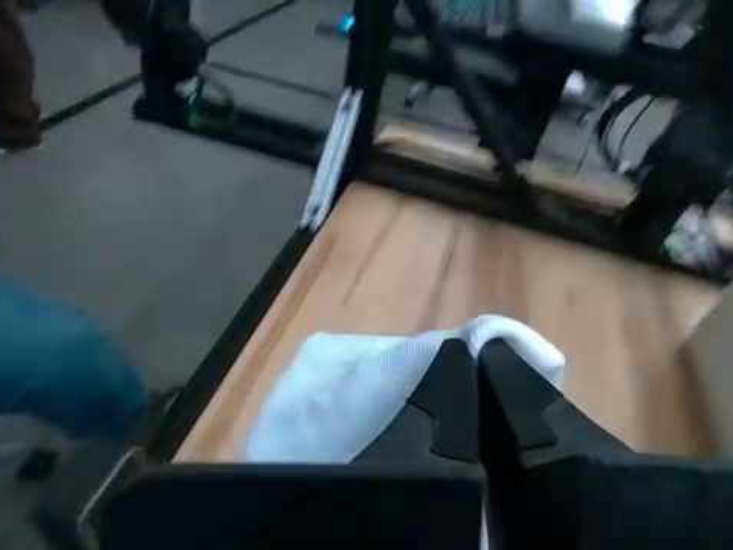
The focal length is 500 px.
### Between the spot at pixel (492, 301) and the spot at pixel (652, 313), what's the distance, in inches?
7.1 in

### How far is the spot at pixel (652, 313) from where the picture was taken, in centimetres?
49.5 cm

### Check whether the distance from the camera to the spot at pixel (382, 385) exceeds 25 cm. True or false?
False

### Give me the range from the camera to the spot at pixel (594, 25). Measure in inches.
31.8 in

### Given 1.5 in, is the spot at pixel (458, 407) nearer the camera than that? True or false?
False

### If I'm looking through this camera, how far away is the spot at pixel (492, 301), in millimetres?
474 mm

